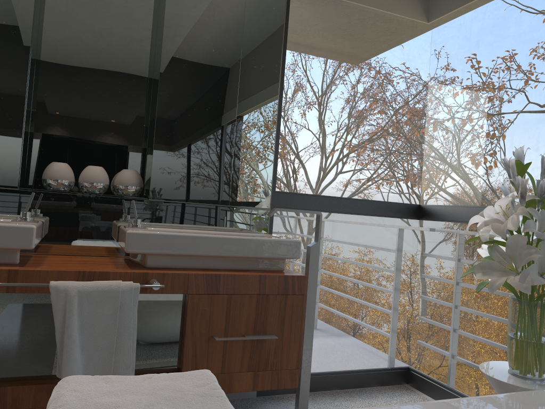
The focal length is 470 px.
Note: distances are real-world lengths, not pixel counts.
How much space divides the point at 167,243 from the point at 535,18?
171 inches

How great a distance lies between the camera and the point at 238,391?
1932mm

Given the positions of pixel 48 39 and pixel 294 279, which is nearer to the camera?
pixel 294 279

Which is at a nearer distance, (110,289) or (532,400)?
(532,400)

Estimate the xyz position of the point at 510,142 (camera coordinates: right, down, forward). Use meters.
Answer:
(2.28, -0.60, 4.53)

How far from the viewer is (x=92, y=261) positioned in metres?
1.97

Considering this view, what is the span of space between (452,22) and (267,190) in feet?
13.1

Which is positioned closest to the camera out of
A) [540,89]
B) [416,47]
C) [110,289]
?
[110,289]

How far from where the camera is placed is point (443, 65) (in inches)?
213

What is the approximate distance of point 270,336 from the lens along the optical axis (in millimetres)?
1940

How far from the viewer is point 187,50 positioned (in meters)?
2.28

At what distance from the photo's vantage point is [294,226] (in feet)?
28.3

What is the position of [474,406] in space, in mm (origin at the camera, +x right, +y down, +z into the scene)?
(527, 526, 1242)

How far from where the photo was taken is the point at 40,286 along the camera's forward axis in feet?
5.41

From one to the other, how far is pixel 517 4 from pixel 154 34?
3972mm

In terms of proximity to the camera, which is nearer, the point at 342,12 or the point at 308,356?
the point at 308,356

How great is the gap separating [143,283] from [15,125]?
91 cm

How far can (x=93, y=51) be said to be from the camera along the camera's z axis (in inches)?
92.1

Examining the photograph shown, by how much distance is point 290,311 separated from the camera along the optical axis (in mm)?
2014

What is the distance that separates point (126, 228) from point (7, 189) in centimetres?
56

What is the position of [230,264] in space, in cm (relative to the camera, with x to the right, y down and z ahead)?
(-18, 25, 203)

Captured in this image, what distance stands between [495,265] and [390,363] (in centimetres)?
630

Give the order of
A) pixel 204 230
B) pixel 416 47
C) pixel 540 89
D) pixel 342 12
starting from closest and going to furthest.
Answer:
pixel 204 230 < pixel 540 89 < pixel 416 47 < pixel 342 12
